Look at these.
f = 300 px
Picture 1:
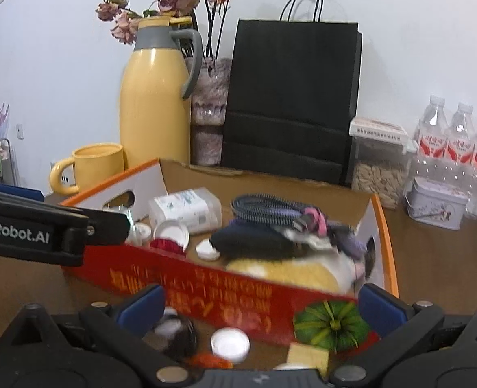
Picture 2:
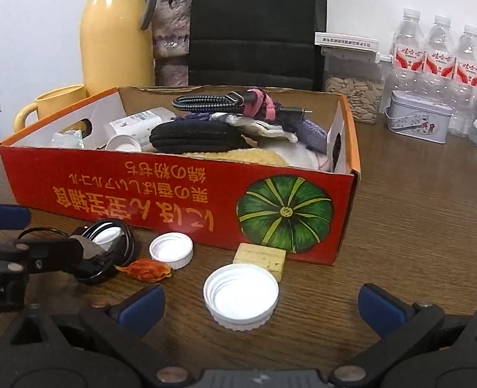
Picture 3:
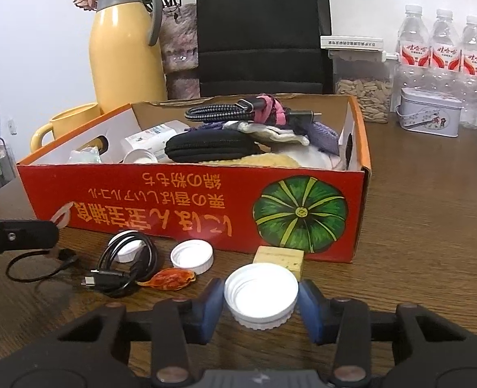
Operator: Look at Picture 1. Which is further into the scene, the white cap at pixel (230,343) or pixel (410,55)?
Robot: Pixel (410,55).
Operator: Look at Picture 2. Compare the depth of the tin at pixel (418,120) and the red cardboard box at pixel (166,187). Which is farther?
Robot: The tin.
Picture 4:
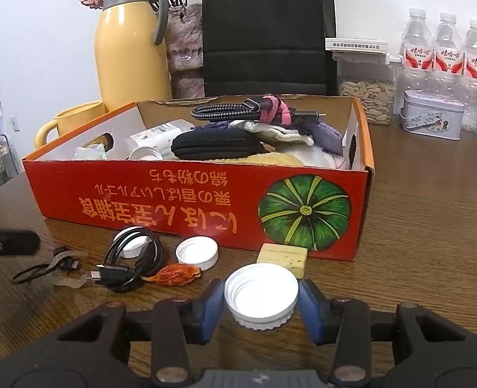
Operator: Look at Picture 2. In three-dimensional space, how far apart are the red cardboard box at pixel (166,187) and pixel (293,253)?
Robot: Approx. 3.7 inches.
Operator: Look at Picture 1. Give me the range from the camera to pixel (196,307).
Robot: Approx. 9.2 inches.
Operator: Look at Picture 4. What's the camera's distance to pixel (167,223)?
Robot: Approx. 9.0 inches.
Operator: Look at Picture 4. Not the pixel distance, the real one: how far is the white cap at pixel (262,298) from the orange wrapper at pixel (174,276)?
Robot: Approx. 2.8 inches.
